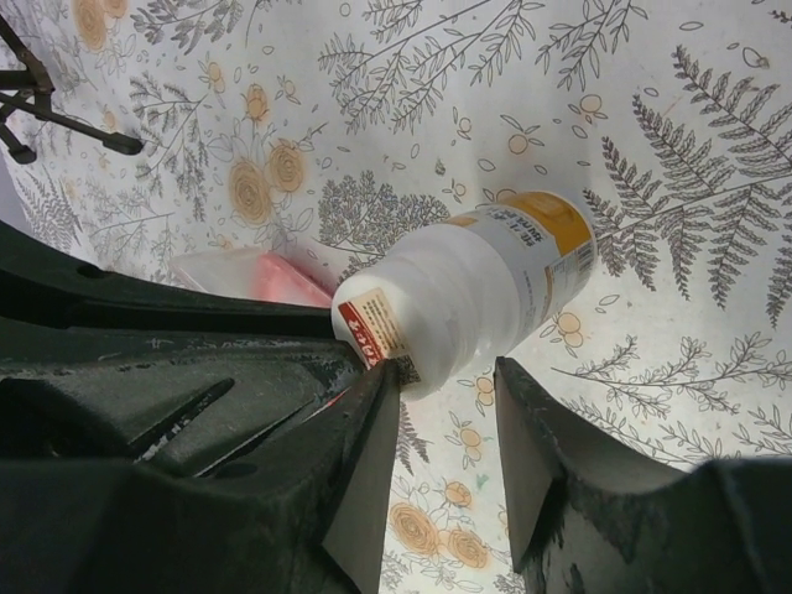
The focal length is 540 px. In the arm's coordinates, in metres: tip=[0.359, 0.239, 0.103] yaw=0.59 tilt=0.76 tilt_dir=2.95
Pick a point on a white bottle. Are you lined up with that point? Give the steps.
White bottle: pixel (485, 271)
Where the gripper would land if lowered straight down: (446, 368)
Gap right in the picture ≈ 0.001 m
Gap up in the picture ≈ 0.023 m
Picture right, in the arm's axes = (cos(yaw), sin(yaw)) = (cos(0.59), sin(0.59)) = (0.831, 0.556)
Picture up, in the arm's axes = (-sin(yaw), cos(yaw)) = (-0.556, 0.831)
Move = gap right · picture right + gap up · picture up = 0.001 · (0.831, 0.556) + 0.023 · (-0.556, 0.831) = (-0.012, 0.020) m
Goal = tip + move = (0.359, 0.239) + (-0.012, 0.020) = (0.347, 0.259) m
Distance to move = √((-0.012)² + 0.020²) = 0.023 m
Lined up (within 0.02 m)? 0.023 ≥ 0.02, so no
